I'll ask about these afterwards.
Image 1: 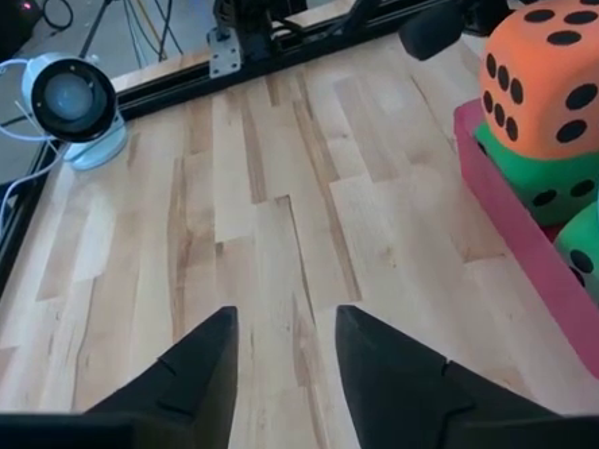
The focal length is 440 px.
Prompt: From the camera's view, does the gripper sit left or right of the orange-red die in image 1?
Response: left

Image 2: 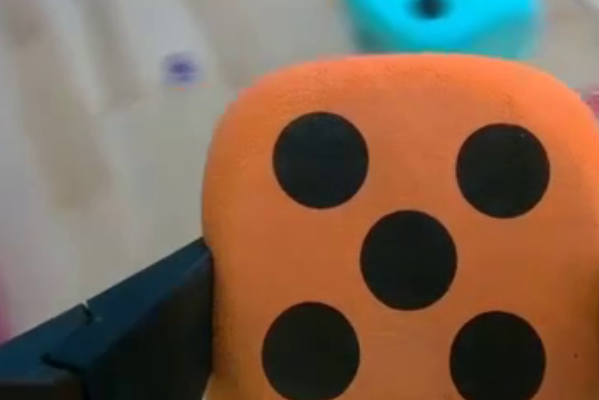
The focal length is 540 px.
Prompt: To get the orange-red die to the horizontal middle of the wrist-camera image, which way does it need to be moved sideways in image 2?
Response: left

